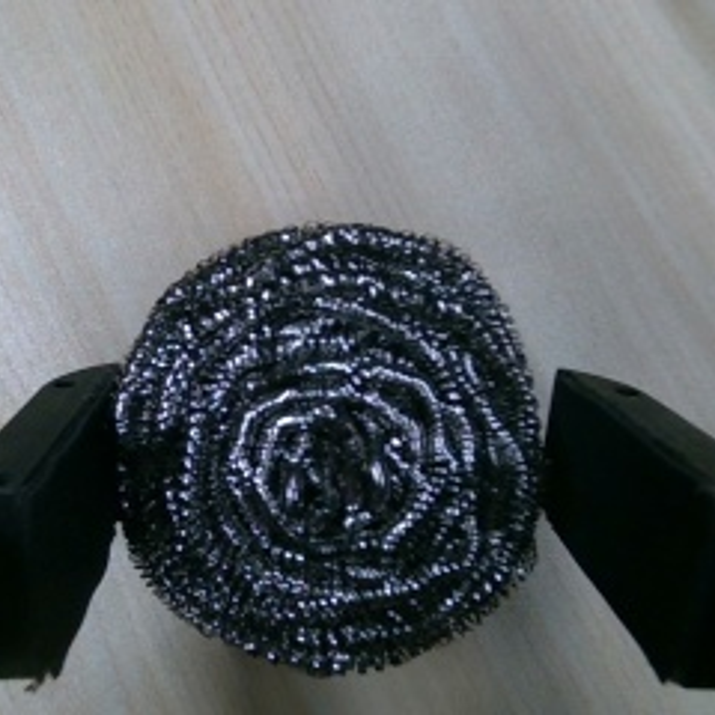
The round steel-wool scourer at (329, 457) is roughly 5.0 centimetres across.
